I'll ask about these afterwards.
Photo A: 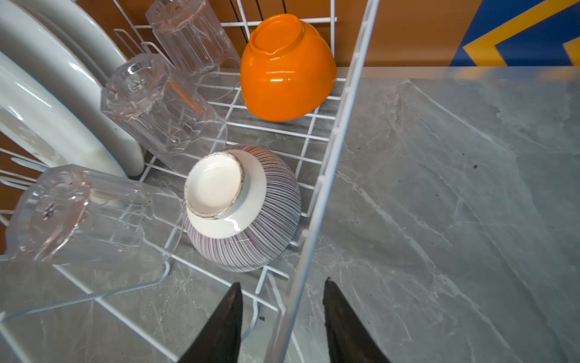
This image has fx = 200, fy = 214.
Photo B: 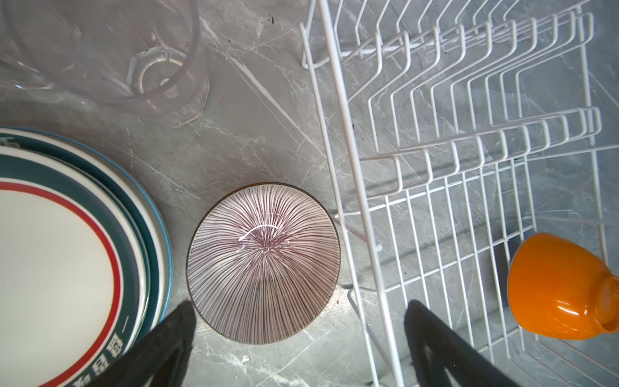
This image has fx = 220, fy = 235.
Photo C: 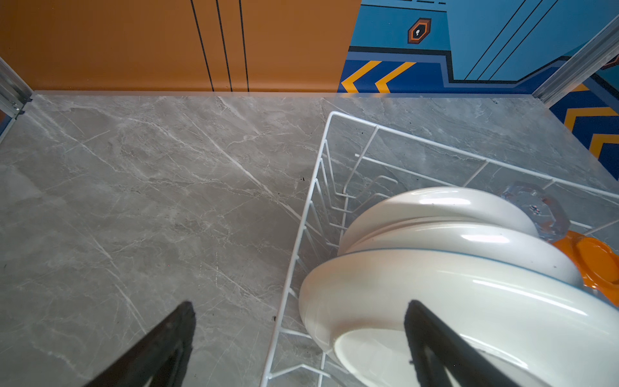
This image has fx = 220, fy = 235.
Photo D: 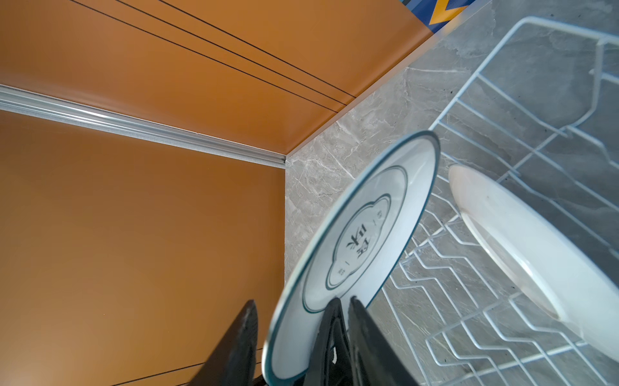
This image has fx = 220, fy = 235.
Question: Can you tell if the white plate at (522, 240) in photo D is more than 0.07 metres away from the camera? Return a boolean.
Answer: True

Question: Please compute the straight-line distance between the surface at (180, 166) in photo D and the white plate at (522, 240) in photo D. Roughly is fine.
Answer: Approx. 0.79 metres.

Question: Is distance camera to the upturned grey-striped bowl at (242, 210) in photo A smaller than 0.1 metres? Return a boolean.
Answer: False

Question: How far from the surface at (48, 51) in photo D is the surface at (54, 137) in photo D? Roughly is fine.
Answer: Approx. 0.23 metres.

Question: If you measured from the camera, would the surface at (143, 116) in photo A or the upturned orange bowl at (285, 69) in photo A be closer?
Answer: The surface at (143, 116) in photo A.

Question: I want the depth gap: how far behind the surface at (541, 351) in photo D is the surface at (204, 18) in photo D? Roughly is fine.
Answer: Approx. 0.15 metres.

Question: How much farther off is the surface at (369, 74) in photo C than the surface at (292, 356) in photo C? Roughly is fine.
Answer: Approx. 0.24 metres.

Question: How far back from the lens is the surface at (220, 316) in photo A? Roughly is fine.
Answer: Approx. 0.07 metres.

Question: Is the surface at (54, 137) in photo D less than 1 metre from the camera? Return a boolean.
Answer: True

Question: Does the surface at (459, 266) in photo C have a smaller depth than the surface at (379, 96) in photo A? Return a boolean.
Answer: True

